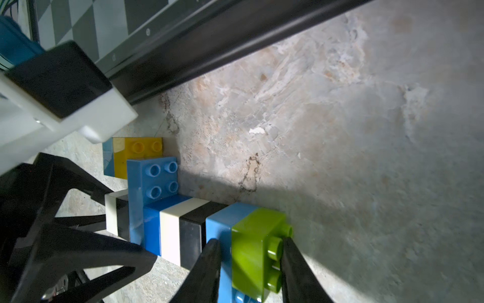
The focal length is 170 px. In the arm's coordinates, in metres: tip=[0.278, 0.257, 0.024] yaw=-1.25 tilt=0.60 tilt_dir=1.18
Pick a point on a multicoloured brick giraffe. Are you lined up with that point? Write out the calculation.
Multicoloured brick giraffe: at (170, 228)
Spot straight below the gripper: (247, 246)
Offset right in the picture ≈ -0.051 m
Offset up in the picture ≈ 0.002 m
Picture right, in the arm's axes = (cos(yaw), sin(yaw)) = (cos(-1.25), sin(-1.25)) = (0.315, -0.949)
Picture up, in the arm's axes = (-sin(yaw), cos(yaw)) = (0.949, 0.315)
Move = offset right × picture right + offset up × picture up = -0.051 × (0.315, -0.949) + 0.002 × (0.949, 0.315) = (-0.014, 0.049) m
Goal = tip + move = (0.278, 0.257) + (-0.014, 0.049) = (0.264, 0.306) m
Distance to move = √((-0.014)² + 0.049²) = 0.051 m
Lined up (within 0.02 m)? 0.051 ≥ 0.02, so no
